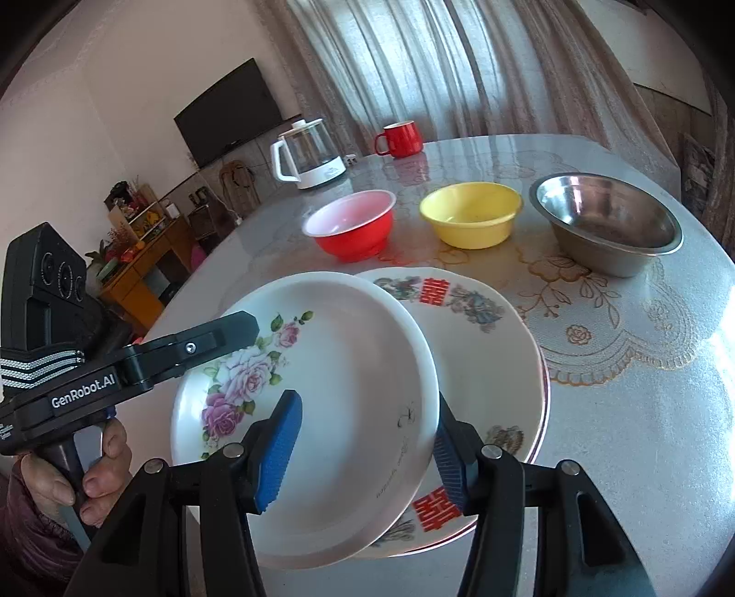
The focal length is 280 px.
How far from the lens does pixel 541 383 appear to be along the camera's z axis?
4.59 inches

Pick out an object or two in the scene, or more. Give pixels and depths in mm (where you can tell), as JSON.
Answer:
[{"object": "red mug", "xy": [402, 139], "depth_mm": 580}, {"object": "yellow bowl", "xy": [471, 214], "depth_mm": 310}, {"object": "glass kettle", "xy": [310, 154]}, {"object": "steel bowl", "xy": [607, 223]}, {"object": "red bowl", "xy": [354, 225]}]

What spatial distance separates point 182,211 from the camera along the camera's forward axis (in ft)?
7.94

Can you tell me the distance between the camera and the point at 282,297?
15.9 centimetres

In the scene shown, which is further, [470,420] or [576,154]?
[576,154]

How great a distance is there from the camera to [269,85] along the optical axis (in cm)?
141.1

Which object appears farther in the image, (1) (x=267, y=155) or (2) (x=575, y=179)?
(1) (x=267, y=155)

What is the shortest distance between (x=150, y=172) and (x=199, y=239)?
3.440 ft

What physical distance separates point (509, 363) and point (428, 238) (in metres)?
0.21

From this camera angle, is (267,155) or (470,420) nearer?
(470,420)

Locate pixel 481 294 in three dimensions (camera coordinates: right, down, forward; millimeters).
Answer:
(79, -17, 174)

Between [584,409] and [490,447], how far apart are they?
0.384 feet

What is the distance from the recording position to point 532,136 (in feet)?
1.75

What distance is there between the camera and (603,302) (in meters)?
0.17

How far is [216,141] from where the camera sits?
1.79 metres

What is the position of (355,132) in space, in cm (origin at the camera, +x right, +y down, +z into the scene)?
(-4.1, -125.5, 158.8)

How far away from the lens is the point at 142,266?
2.11 meters

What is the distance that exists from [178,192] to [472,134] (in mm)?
2743
